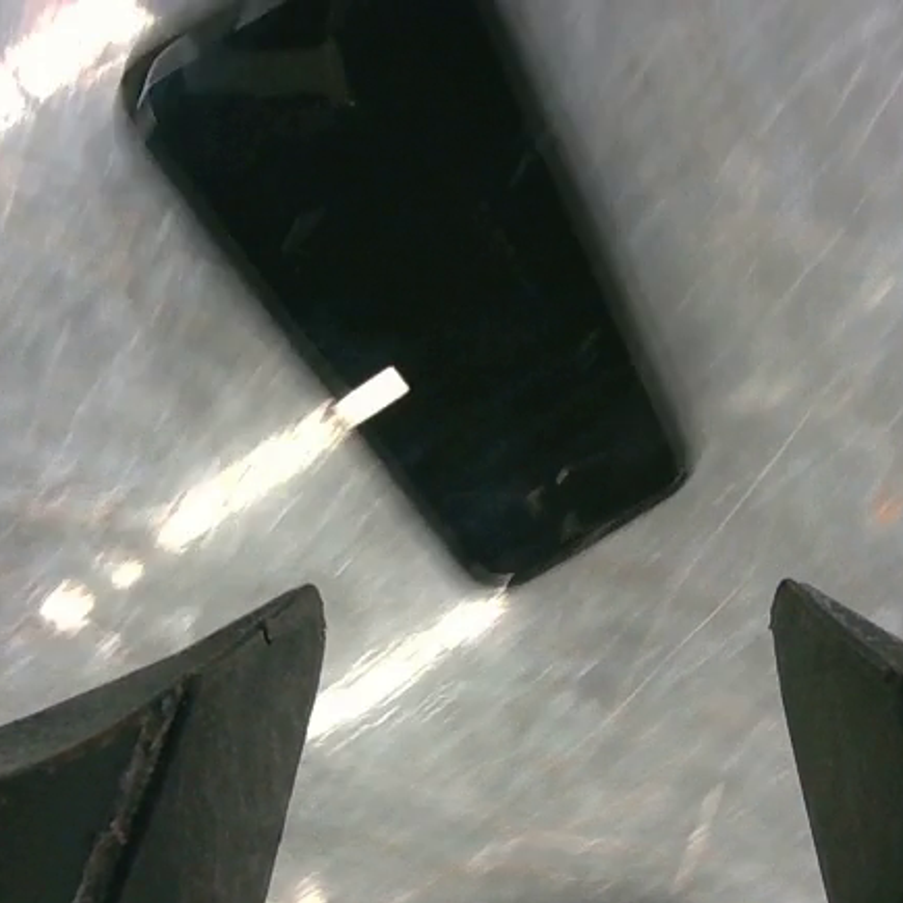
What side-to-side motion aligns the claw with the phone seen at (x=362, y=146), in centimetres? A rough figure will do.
4 centimetres left
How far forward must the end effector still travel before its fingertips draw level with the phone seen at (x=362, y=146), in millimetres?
78 millimetres
